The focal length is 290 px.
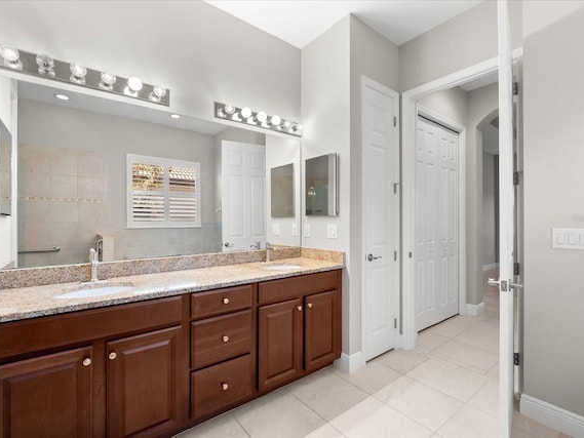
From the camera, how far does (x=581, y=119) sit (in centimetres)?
169

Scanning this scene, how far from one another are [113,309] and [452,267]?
3.68m

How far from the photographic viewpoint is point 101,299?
134 cm

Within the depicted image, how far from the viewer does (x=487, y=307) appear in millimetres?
4084

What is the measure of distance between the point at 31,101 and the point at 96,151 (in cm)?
40

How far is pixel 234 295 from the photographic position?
1.79 meters

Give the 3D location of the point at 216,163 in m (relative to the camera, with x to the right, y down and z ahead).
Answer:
(-0.61, -0.44, 2.31)

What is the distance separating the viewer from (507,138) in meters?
1.39

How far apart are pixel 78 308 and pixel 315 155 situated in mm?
2095

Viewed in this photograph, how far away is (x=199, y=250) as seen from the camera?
2.21m

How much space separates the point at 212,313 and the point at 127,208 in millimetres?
902

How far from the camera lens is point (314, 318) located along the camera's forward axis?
2.23 metres

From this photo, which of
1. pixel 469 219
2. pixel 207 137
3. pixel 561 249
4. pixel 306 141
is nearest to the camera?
pixel 561 249

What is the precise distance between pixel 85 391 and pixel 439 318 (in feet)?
11.5

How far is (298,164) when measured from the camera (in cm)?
283

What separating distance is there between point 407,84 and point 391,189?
100 cm

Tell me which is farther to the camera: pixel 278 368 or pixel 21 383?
pixel 278 368

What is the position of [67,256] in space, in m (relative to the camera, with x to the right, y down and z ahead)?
(-1.34, 0.23, 1.70)

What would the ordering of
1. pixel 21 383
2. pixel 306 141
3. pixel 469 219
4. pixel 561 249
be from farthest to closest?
pixel 469 219
pixel 306 141
pixel 561 249
pixel 21 383

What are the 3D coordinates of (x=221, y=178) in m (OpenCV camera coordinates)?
(-0.58, -0.33, 2.35)

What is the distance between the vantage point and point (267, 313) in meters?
1.94

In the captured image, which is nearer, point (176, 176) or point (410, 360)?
point (176, 176)

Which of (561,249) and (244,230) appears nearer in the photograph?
(561,249)
